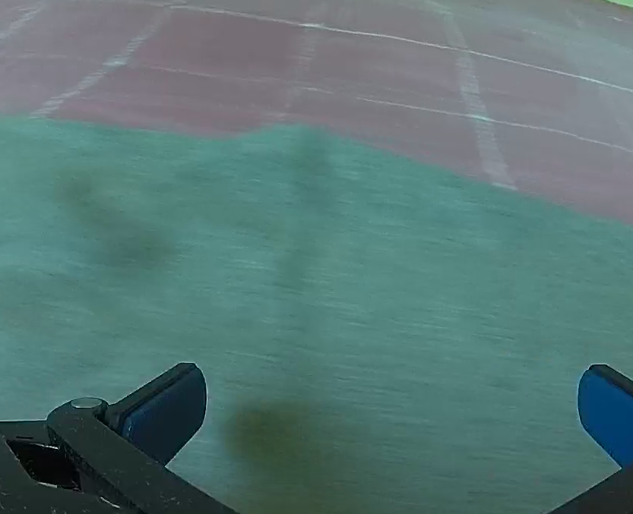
Input: Is pixel x=337, y=512 farther from the camera than pixel x=26, y=175, or is it the other way around?
Output: pixel x=26, y=175
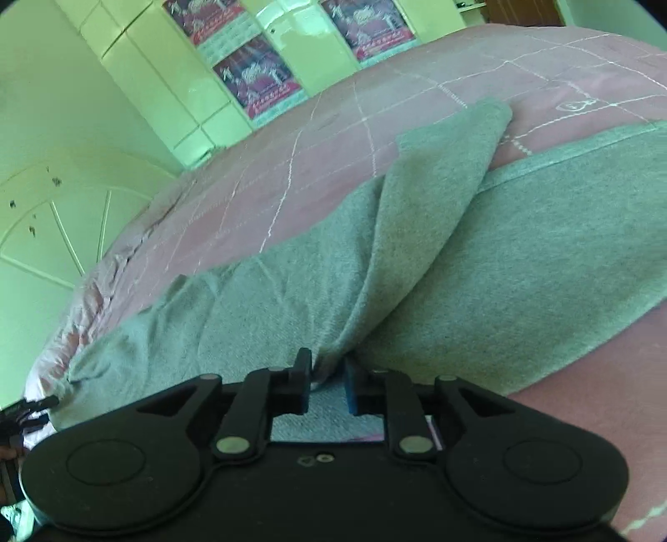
Input: Is pixel x=267, y=196 farther from the camera than pixel x=256, y=106, or is it the other way around?
Output: pixel x=256, y=106
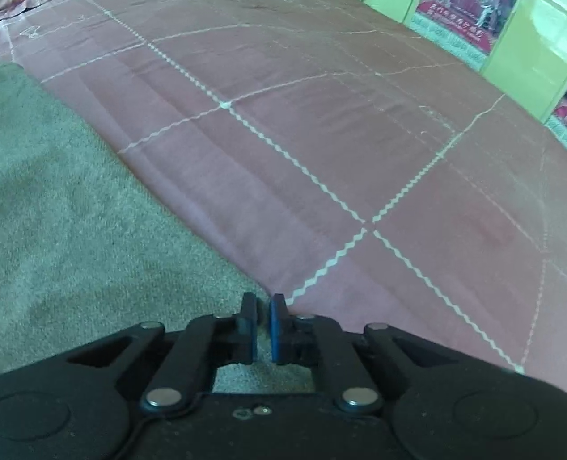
Input: Is pixel x=473, y=6 farther from the camera than pixel x=432, y=286, or is it the other way around?
Output: pixel x=473, y=6
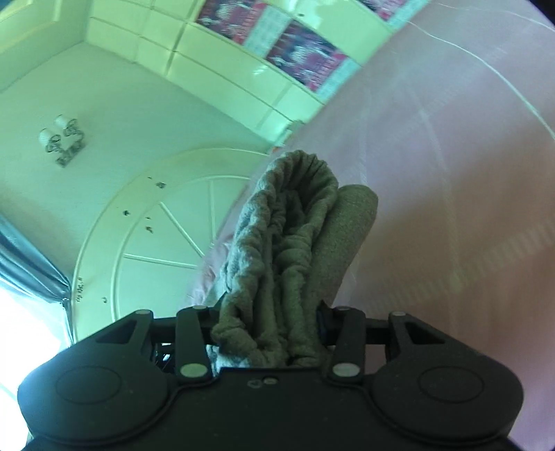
Input: Is pixel x=421, y=151 farther from the camera than pixel x=473, y=341, or is it the other way around?
Output: pixel x=421, y=151
